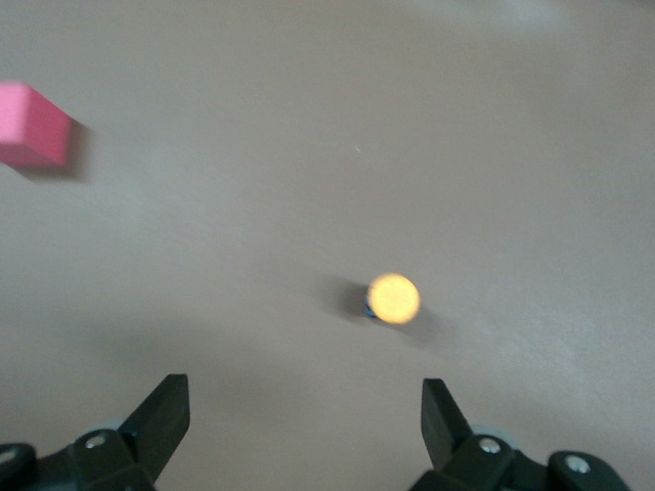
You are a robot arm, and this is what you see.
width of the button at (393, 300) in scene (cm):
4.3
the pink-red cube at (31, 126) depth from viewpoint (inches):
14.8
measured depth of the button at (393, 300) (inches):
11.9
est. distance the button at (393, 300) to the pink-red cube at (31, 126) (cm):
37.7
